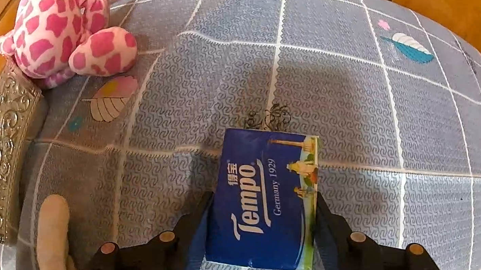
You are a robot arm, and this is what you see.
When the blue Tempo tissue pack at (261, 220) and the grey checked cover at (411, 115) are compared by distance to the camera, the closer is the blue Tempo tissue pack.
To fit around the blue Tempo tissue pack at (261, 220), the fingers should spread 5.1 cm.
